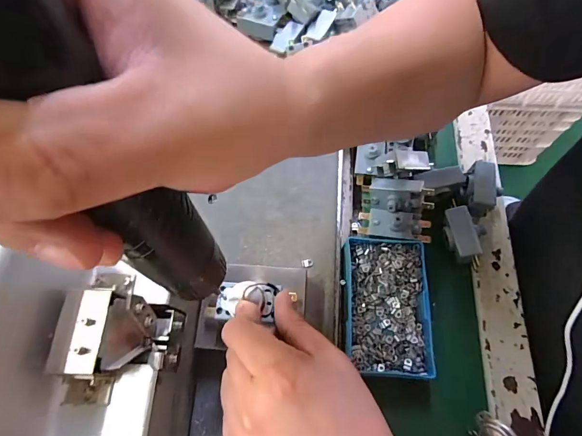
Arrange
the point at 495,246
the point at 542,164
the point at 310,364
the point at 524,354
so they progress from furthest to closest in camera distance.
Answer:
the point at 542,164 > the point at 495,246 > the point at 524,354 > the point at 310,364

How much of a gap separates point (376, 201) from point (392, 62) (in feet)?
0.58

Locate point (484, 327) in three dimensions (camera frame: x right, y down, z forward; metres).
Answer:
(0.170, 0.096, 0.305)

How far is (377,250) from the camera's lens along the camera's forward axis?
320mm

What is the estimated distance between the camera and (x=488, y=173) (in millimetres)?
331

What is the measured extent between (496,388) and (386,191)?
0.19m

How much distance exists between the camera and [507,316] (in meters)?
0.31

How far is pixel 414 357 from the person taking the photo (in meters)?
0.29

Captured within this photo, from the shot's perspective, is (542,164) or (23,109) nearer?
(23,109)

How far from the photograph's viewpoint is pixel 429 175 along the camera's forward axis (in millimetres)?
340

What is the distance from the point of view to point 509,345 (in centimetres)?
29.6

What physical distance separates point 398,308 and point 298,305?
0.10 metres

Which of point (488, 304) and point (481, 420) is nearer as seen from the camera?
point (481, 420)

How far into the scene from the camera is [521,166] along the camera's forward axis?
1126 mm

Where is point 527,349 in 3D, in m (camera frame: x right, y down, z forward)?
(0.199, 0.111, 0.293)

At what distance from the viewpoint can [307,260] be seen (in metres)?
0.30

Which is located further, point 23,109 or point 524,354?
point 524,354

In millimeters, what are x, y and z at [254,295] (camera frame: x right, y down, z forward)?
(-26, 54, 243)

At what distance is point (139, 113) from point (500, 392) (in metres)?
0.33

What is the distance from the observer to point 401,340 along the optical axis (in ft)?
0.98

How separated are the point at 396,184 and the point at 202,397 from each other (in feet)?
0.82

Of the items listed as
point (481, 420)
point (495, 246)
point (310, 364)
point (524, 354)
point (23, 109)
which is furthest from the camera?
point (495, 246)

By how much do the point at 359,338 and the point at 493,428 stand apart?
109 millimetres
